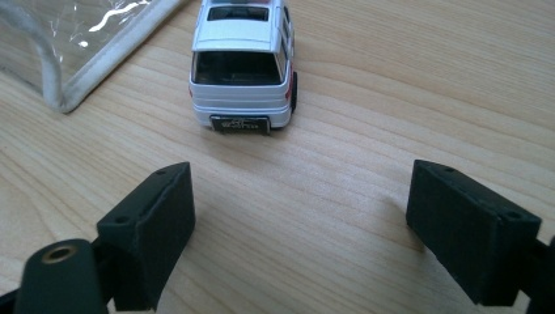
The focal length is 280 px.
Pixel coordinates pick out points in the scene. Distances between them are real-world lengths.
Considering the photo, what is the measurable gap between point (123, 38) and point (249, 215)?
119 millimetres

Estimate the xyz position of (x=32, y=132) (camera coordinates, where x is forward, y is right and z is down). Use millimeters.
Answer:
(121, -105, -11)

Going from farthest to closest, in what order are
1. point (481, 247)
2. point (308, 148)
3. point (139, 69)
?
1. point (139, 69)
2. point (308, 148)
3. point (481, 247)

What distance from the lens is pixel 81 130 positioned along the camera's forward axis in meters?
0.12

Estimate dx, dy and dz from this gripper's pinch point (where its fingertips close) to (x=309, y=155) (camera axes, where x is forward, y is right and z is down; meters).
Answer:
(0.004, 0.005, -0.009)

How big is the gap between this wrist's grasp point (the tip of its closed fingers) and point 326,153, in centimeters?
1.6

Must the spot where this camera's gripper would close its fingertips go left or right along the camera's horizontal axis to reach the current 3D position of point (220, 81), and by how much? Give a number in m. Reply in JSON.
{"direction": "left", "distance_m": 0.029}

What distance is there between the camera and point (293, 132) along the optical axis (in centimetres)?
12.1

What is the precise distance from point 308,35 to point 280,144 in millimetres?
69

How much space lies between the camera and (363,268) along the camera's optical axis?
0.10 m

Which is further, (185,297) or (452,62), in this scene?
(452,62)

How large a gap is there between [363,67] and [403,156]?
0.167ft

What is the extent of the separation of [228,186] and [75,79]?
0.10m

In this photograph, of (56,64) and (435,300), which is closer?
(435,300)

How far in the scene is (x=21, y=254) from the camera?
0.319ft

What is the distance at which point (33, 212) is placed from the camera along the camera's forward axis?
104 mm

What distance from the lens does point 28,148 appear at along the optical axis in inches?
4.62

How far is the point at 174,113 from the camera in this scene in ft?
0.41

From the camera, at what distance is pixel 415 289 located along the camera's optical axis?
0.09m

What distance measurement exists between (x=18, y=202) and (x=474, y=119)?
0.19 m

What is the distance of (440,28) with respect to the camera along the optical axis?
0.15 m

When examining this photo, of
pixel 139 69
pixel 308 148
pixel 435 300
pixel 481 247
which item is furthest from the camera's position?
pixel 139 69

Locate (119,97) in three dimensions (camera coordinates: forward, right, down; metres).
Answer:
(0.130, -0.072, -0.028)

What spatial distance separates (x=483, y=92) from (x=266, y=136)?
10.5 centimetres

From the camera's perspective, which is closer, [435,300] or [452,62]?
[435,300]

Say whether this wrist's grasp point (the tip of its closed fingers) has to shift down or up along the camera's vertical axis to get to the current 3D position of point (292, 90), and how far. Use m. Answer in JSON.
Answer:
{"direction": "up", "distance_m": 0.038}

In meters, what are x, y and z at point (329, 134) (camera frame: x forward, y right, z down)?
(0.121, 0.022, -0.010)
